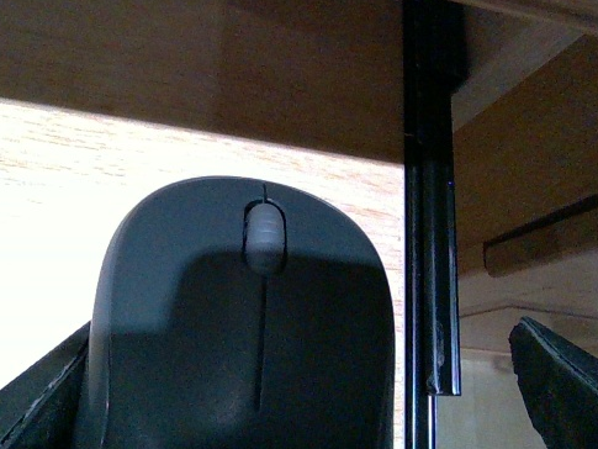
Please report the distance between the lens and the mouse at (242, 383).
3.2 inches
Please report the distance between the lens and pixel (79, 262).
4.4 inches
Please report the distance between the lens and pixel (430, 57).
5.7 inches
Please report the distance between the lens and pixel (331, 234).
3.9 inches
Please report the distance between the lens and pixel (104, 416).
2.9 inches
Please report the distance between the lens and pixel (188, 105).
5.1 inches
